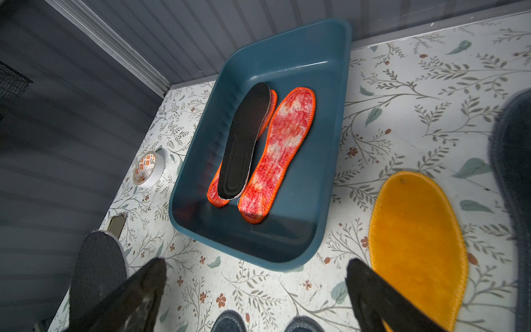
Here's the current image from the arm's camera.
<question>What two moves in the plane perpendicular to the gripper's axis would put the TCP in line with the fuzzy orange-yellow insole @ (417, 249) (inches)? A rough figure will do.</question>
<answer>right 7 in, down 3 in</answer>
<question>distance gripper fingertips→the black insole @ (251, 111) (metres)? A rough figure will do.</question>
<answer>0.31 m</answer>
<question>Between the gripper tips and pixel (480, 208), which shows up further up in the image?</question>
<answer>pixel (480, 208)</answer>
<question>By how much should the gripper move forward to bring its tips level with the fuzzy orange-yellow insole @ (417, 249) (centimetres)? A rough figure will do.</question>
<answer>7 cm</answer>
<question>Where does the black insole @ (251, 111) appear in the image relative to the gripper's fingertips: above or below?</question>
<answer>above</answer>
